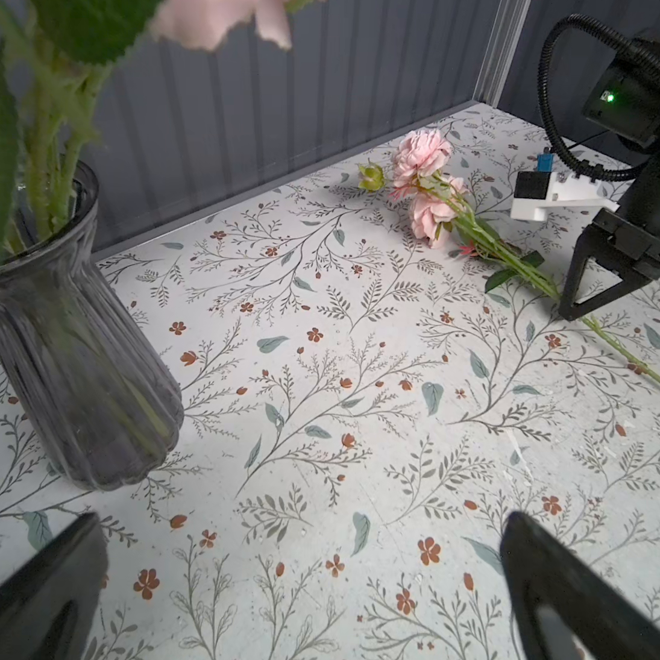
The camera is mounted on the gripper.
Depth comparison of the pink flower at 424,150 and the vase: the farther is the pink flower.
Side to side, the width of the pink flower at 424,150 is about 7 cm.
